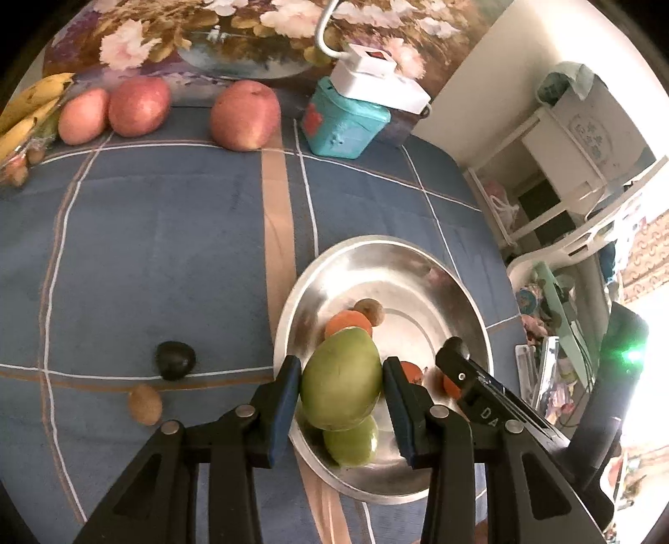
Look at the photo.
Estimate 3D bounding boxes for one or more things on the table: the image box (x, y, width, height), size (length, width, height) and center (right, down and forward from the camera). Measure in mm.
black round fruit: [155, 341, 41, 40]; [26, 24, 20]; [-101, 54, 134] mm

